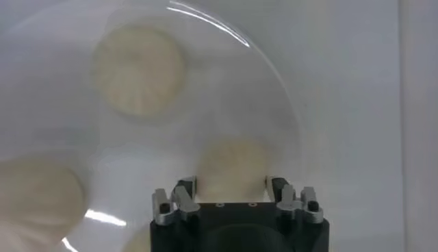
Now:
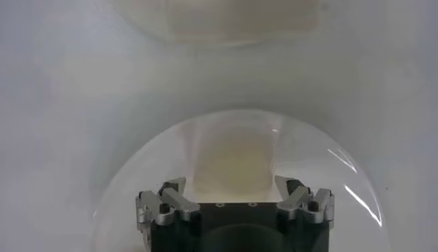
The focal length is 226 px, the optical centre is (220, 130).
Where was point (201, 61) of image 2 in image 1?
out of view
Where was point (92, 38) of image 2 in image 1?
out of view
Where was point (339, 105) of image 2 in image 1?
[257, 16]
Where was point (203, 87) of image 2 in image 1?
out of view
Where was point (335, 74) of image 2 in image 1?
out of view
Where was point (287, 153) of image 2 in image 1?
[202, 54]
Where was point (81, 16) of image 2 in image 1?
out of view
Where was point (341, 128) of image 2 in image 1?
[260, 39]
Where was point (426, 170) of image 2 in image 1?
[338, 88]
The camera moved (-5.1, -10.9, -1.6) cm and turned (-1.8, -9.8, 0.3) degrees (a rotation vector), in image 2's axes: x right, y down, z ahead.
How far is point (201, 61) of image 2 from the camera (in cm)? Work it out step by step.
Same point in image 1: out of view, so can't triangulate
Depth ≈ 24.4 cm
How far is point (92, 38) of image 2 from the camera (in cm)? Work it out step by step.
Same point in image 1: out of view, so can't triangulate
Depth ≈ 23.6 cm
